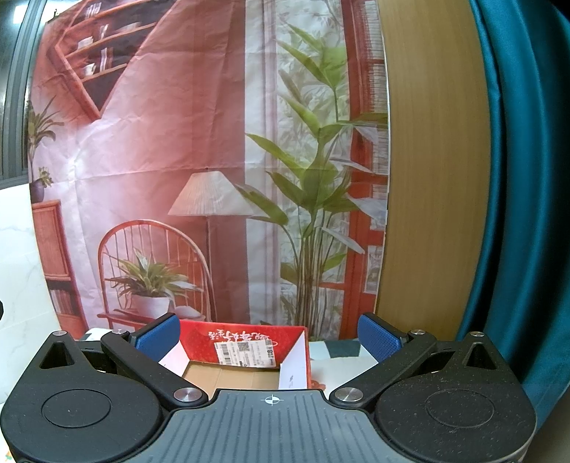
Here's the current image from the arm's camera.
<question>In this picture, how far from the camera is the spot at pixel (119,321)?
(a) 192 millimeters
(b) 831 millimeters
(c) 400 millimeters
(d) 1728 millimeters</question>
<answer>b</answer>
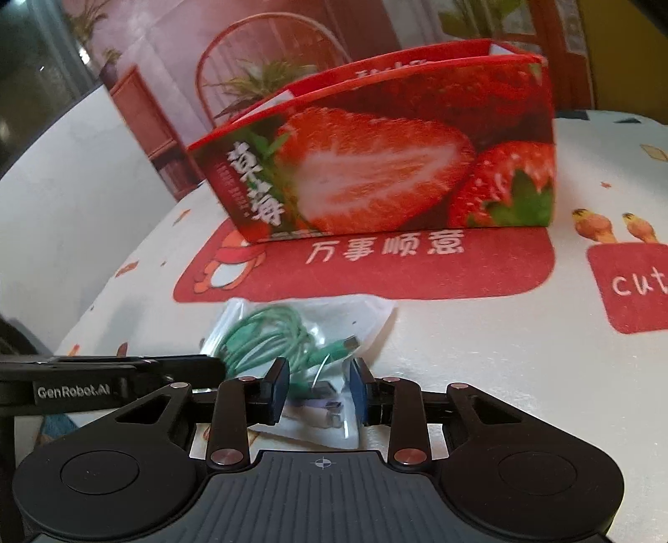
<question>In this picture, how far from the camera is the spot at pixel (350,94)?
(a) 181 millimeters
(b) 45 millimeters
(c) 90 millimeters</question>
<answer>a</answer>
